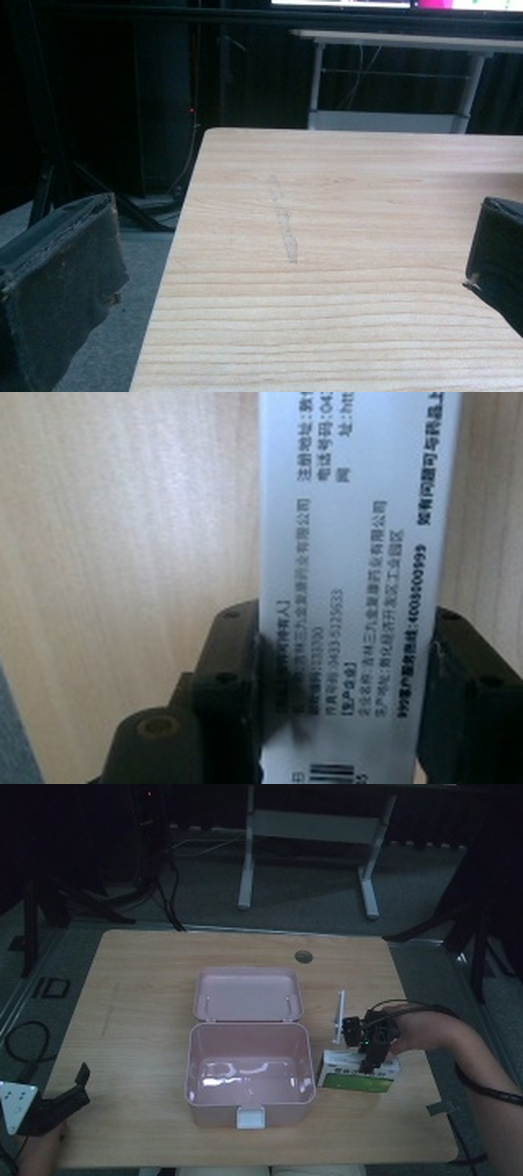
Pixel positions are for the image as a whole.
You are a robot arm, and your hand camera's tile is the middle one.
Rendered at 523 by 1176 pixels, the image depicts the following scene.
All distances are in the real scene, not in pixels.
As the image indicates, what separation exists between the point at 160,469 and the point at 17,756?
106.0cm

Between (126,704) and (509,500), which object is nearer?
(509,500)

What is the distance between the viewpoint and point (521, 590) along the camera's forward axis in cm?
18.3

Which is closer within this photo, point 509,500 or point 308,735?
point 308,735

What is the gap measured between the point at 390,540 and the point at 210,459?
11.3 centimetres

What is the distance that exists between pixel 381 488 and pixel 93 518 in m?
0.142

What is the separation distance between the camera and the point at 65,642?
0.219 meters

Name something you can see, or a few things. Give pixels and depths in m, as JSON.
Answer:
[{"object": "carton", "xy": [353, 633], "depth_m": 0.089}]

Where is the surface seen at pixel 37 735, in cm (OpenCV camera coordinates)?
(-10.4, 6.9, 24.0)

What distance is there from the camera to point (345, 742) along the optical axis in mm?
94

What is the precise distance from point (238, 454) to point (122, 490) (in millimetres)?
45

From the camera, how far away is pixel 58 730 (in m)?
0.237

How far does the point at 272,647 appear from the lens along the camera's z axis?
0.298 feet

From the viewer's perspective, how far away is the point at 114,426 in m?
0.185

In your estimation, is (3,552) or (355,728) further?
(3,552)

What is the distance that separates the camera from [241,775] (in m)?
0.078

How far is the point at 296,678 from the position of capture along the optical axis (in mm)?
92

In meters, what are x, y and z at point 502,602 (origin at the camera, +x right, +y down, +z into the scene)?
(0.089, 0.005, 0.185)
